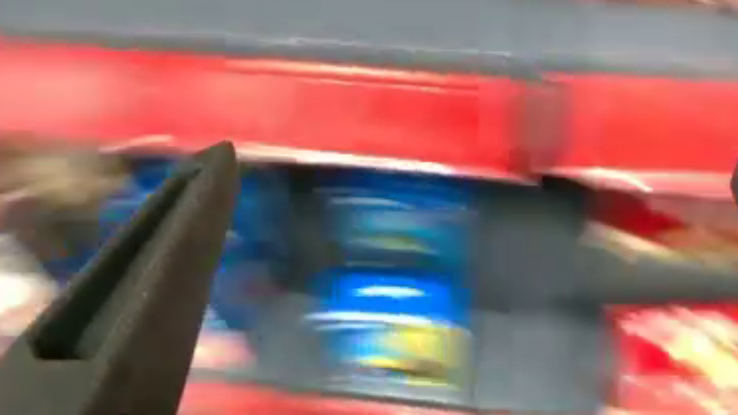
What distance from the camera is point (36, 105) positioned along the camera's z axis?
0.277m

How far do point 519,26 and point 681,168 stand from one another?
0.270 feet

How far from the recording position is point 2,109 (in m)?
0.281

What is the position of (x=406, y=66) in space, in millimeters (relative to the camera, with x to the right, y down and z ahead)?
(14, -53, 238)

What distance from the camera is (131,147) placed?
0.279 meters

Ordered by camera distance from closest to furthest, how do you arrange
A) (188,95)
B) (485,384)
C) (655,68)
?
(655,68), (188,95), (485,384)

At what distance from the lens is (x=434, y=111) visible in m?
0.243

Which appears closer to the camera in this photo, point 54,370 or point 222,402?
point 54,370

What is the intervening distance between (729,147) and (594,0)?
2.98 inches

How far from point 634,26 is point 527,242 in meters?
0.372

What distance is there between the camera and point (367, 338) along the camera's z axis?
1.683 ft

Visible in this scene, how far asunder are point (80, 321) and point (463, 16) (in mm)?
194

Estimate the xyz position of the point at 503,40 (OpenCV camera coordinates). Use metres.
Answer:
(0.050, -0.062, 0.234)

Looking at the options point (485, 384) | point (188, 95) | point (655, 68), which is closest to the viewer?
point (655, 68)

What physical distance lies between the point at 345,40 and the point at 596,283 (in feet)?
1.327

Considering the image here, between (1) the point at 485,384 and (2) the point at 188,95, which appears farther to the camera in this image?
(1) the point at 485,384

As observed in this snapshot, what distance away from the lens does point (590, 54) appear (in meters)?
0.224

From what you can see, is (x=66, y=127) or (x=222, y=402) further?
(x=222, y=402)

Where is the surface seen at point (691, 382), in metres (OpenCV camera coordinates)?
(0.245, 0.134, 0.470)

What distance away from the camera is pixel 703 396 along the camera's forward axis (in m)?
0.471

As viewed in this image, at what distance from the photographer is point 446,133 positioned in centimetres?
24.7

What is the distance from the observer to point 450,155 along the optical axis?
252 mm

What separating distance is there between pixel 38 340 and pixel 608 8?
0.223 metres
